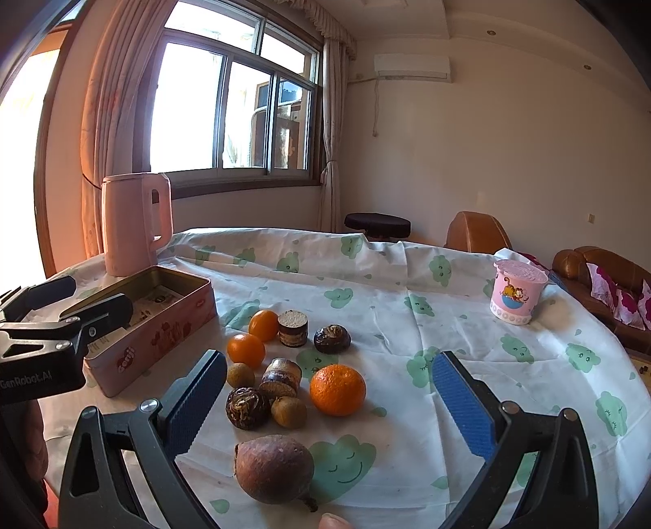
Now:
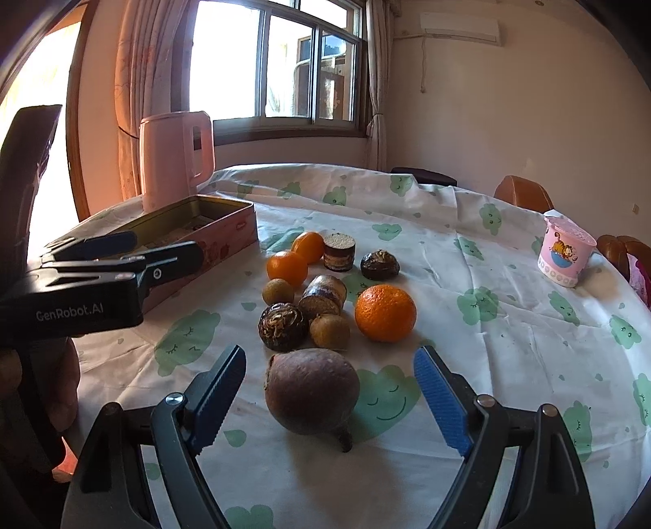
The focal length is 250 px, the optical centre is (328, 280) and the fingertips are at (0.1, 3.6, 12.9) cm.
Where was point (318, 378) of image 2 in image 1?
[272, 466]
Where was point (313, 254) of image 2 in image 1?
[269, 333]
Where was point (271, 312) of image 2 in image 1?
[236, 397]
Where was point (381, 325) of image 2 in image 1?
[333, 404]
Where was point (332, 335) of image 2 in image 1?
[291, 417]
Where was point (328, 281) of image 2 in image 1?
[284, 365]
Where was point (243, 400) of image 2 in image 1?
[222, 474]
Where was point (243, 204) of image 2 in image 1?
[201, 281]
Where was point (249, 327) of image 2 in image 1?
[218, 408]
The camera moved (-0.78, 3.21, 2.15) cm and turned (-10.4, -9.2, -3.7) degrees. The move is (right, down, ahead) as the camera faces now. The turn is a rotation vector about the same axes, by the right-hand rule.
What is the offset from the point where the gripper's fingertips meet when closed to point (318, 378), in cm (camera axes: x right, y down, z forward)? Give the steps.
In image 1: (272, 466)
Lens distortion: too large to triangulate
Depth: about 9.7 cm
Right of the camera: about -0.4 cm
Down from the camera: about 4.0 cm
From the fingertips = (right, down, depth) - fingertips = (-0.4, 4.0, 9.7) - (0.1, 3.6, 12.9) = (-0.5, 0.4, -3.2) cm
Would closing now pinch that exact spot? maybe
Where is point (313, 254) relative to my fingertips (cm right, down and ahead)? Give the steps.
In image 1: (269, 333)
Lens distortion: small
Without the rotation = (269, 333) rotated by (10.4, 9.2, 3.7) degrees = (309, 284)
Disparity in y = 284 - 254 = 30 px
Pixels from centre = 284 - 280 = 4 px
Depth = (focal length * move down - pixels from centre * move ahead) / disparity = (250 * 3.21 - 4 * 2.15) / 30 = (802.5 - 8.6) / 30 = 793.9 / 30 = 26.5 cm
Right of the camera = (x - centre x) * depth / focal length = (313 - 328) * 26.5 / 250 = -1.6 cm
Down from the camera = (y - centre y) * depth / focal length = (254 - 280) * 26.5 / 250 = -2.8 cm
From the fingertips = (right, down, depth) - fingertips = (-1.6, -2.8, 26.5) - (0.1, 3.6, 12.9) = (-1.7, -6.4, 13.6) cm
Would closing now pinch that exact spot? no
